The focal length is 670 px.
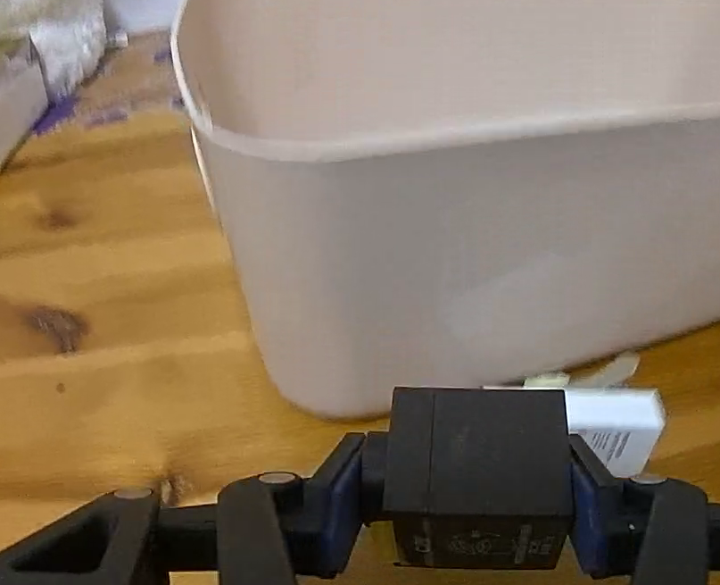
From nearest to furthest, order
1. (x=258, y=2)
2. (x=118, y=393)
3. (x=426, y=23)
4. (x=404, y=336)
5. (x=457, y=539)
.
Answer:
(x=457, y=539)
(x=404, y=336)
(x=118, y=393)
(x=258, y=2)
(x=426, y=23)

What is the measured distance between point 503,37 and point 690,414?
23.1 centimetres

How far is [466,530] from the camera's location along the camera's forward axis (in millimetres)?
121

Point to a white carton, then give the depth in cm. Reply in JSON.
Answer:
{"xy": [621, 422], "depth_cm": 19.3}

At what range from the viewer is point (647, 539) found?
7.8 centimetres

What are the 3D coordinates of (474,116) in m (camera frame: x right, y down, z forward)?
(0.065, -0.103, 0.376)

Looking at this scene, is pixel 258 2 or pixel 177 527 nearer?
pixel 177 527

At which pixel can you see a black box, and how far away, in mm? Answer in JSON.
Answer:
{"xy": [478, 466], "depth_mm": 124}

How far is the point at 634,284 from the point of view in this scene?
211mm

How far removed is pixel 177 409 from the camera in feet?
0.81

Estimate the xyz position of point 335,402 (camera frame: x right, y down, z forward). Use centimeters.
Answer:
(-0.9, 3.7, 22.2)

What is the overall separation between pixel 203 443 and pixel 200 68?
5.88 inches

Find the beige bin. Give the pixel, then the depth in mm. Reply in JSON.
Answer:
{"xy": [536, 180], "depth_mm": 166}

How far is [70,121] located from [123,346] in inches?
9.80

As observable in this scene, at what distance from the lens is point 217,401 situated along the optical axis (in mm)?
249

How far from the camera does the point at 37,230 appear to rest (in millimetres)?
342

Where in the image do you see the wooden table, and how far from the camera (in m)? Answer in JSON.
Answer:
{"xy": [19, 261], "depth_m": 0.322}

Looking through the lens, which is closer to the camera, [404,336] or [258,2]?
[404,336]

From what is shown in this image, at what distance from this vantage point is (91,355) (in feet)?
0.89

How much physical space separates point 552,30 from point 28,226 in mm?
320

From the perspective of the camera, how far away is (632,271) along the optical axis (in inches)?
8.05
